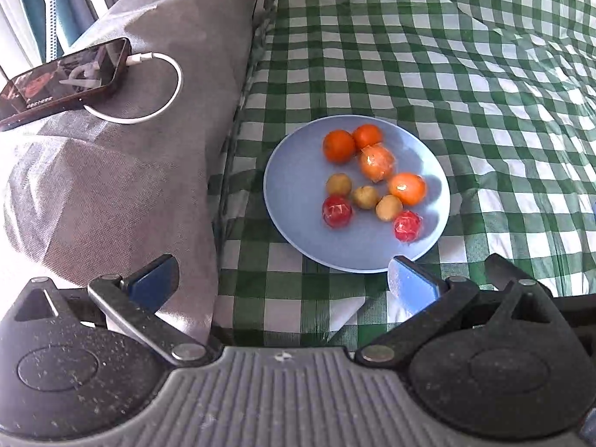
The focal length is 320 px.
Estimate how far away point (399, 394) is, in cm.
4.7
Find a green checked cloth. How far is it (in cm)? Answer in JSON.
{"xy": [480, 23], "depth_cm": 47.8}
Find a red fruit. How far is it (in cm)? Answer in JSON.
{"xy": [336, 211], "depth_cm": 29.7}
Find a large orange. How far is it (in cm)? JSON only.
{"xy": [339, 148], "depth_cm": 34.1}
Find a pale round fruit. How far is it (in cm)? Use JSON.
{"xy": [389, 206], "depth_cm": 30.2}
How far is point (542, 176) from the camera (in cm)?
33.3
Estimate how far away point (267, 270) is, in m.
0.292
